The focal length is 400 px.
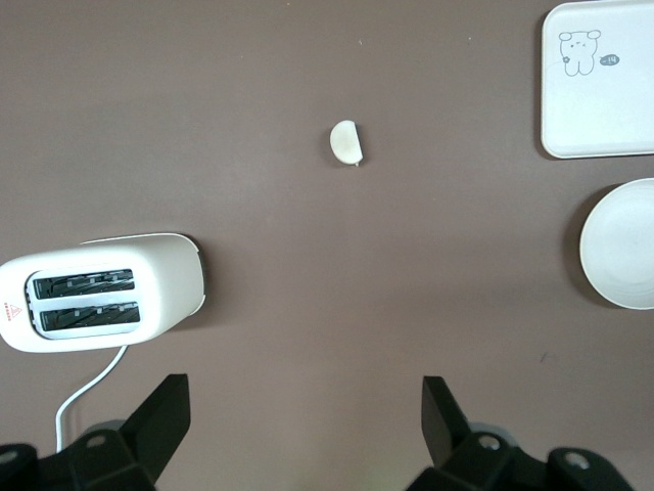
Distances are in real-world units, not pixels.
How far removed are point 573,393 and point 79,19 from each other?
0.989 metres

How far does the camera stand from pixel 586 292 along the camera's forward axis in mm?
633

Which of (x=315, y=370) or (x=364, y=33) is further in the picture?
(x=315, y=370)

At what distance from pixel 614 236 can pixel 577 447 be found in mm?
357

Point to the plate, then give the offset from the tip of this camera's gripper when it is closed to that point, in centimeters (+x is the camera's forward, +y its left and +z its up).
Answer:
(622, 243), offset (45.2, -47.0, 7.2)

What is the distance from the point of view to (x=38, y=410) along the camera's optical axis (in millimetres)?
678

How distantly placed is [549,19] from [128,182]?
27.29 inches

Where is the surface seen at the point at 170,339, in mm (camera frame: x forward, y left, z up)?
(659, 267, -149)

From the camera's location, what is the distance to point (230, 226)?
0.636 m

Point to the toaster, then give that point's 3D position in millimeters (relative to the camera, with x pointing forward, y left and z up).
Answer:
(153, 294), at (487, 218, -54)

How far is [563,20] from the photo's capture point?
58.5cm

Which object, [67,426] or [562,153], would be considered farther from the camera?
[67,426]

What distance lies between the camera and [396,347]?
2.132 ft

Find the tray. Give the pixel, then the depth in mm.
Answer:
[602, 93], 594 mm

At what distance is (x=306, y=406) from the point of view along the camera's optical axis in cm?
66.6

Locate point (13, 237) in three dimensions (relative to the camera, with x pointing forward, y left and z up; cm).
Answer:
(64.7, 52.2, 2.0)

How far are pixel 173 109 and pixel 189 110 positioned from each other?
26 mm

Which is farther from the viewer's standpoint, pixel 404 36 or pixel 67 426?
pixel 67 426

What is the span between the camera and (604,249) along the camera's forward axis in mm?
617

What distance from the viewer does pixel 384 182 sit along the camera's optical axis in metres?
0.622
